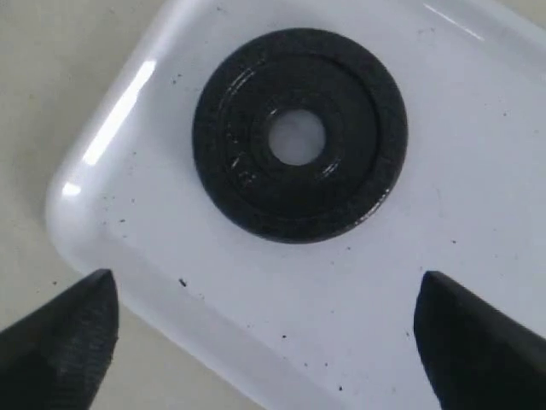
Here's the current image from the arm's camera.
Prompt: is it lined up with the white tray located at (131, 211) within 4 cm or not
(a) No
(b) Yes
Response: a

Prompt: would 10 cm of forward travel leave the gripper short of the white tray
(a) Yes
(b) No
Response: b

